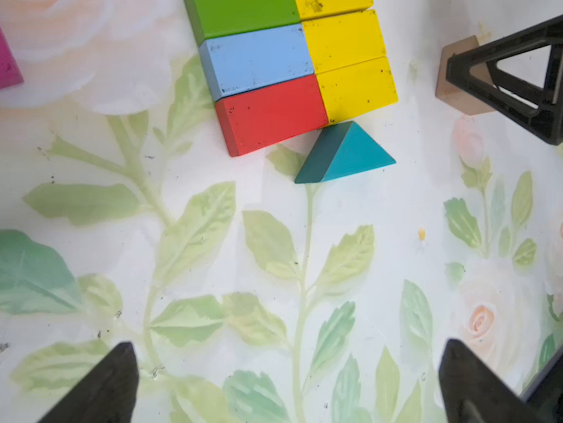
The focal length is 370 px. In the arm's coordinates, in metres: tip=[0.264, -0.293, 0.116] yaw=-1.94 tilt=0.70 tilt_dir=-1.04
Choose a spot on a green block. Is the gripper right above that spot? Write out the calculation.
Green block: pixel (237, 3)
Spot straight below the gripper: (197, 271)
Offset right in the image ≈ 0.018 m
Offset up in the image ≈ 0.134 m
Image right, in the arm's axes = (cos(yaw), sin(yaw)) = (cos(-1.94), sin(-1.94)) = (-0.361, -0.933)
Image up, in the arm's axes = (-sin(yaw), cos(yaw)) = (0.933, -0.361)
Move = offset right × image right + offset up × image up = 0.018 × (-0.361, -0.933) + 0.134 × (0.933, -0.361) = (0.119, -0.065) m
Target = tip + move = (0.264, -0.293) + (0.119, -0.065) = (0.383, -0.358) m
Distance to move = √(0.119² + (-0.065)²) = 0.136 m
Lined up (within 0.02 m)? 0.136 ≥ 0.02, so no
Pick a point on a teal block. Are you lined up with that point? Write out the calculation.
Teal block: pixel (346, 152)
Spot straight below the gripper: (197, 271)
Offset right in the image ≈ 0.077 m
Offset up in the image ≈ 0.059 m
Image right, in the arm's axes = (cos(yaw), sin(yaw)) = (cos(-1.94), sin(-1.94)) = (-0.361, -0.933)
Image up, in the arm's axes = (-sin(yaw), cos(yaw)) = (0.933, -0.361)
Move = offset right × image right + offset up × image up = 0.077 × (-0.361, -0.933) + 0.059 × (0.933, -0.361) = (0.027, -0.093) m
Target = tip + move = (0.264, -0.293) + (0.027, -0.093) = (0.291, -0.386) m
Distance to move = √(0.027² + (-0.093)²) = 0.097 m
Lined up (within 0.02 m)? 0.097 ≥ 0.02, so no
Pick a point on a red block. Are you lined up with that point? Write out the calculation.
Red block: pixel (277, 112)
Spot straight below the gripper: (197, 271)
Offset right in the image ≈ 0.041 m
Offset up in the image ≈ 0.080 m
Image right, in the arm's axes = (cos(yaw), sin(yaw)) = (cos(-1.94), sin(-1.94)) = (-0.361, -0.933)
Image up, in the arm's axes = (-sin(yaw), cos(yaw)) = (0.933, -0.361)
Move = offset right × image right + offset up × image up = 0.041 × (-0.361, -0.933) + 0.080 × (0.933, -0.361) = (0.060, -0.067) m
Target = tip + move = (0.264, -0.293) + (0.060, -0.067) = (0.324, -0.360) m
Distance to move = √(0.060² + (-0.067)²) = 0.090 m
Lined up (within 0.02 m)? 0.090 ≥ 0.02, so no
